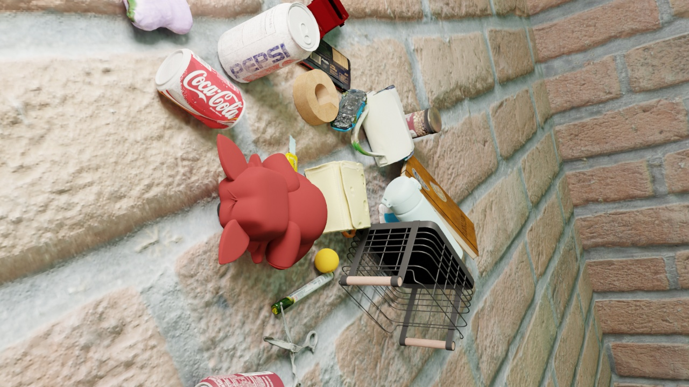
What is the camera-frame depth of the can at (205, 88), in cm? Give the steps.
Edges: (163, 61), (239, 120)
Real size across the line of sight ≈ 12.3 cm
Size in pixels = sqrt((239 - 163)^2 + (120 - 61)^2) = 96 px
Focal length ≈ 490 px
Depth = focal length * real size / size in pixels = 490 * 12.3 / 96 = 62.8 cm
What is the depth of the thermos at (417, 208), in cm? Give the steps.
Edges: (379, 214), (463, 251)
Real size across the line of sight ≈ 17.6 cm
Size in pixels = sqrt((463 - 379)^2 + (251 - 214)^2) = 92 px
Depth = focal length * real size / size in pixels = 490 * 17.6 / 92 = 93.7 cm
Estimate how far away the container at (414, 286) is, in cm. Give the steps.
Edges: (338, 283), (474, 283)
Real size across the line of sight ≈ 24.0 cm
Size in pixels = 474 - 338 = 136 px
Depth = focal length * real size / size in pixels = 490 * 24.0 / 136 = 86.5 cm
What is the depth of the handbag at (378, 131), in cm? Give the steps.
Edges: (368, 93), (391, 164)
Real size across the line of sight ≈ 14.9 cm
Size in pixels = sqrt((391 - 368)^2 + (164 - 93)^2) = 75 px
Depth = focal length * real size / size in pixels = 490 * 14.9 / 75 = 97.3 cm
